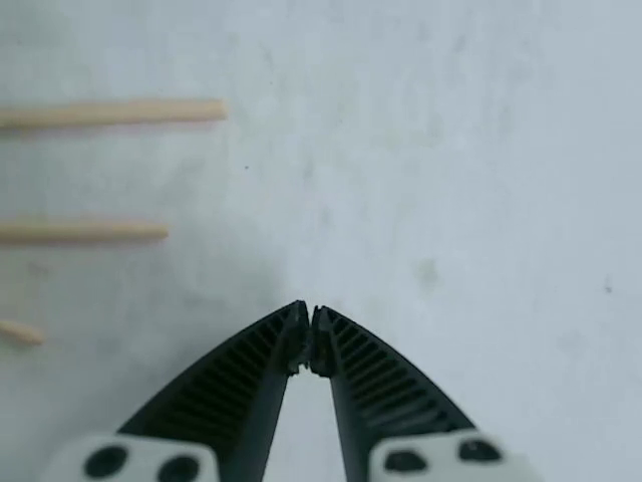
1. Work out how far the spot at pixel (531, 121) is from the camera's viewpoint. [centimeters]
approximately 17.5 cm
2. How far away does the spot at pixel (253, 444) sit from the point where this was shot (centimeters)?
approximately 8.9 cm
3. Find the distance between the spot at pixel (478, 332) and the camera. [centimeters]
approximately 16.4 cm
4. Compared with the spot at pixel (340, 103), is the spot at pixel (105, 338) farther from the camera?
no
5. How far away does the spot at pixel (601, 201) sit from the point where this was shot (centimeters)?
approximately 18.4 cm
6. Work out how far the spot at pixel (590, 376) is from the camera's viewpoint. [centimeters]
approximately 17.8 cm
